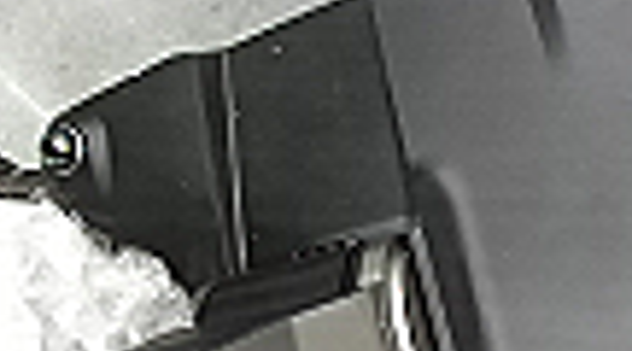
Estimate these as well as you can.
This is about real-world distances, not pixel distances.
- Can you measure the point at 178,166 to the point at 348,277?
- around 26.7 cm
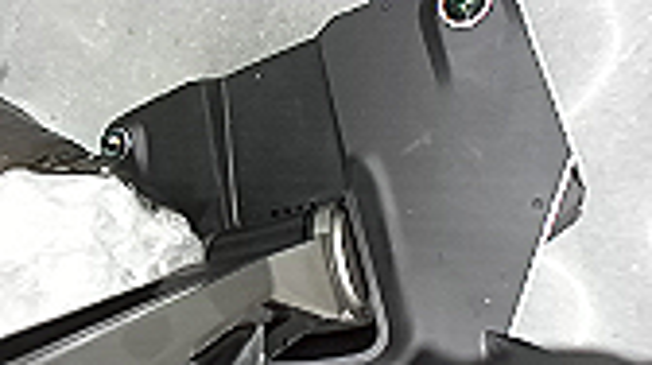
- Can you measure the point at 556,281 to the point at 56,40?
- around 135.1 cm
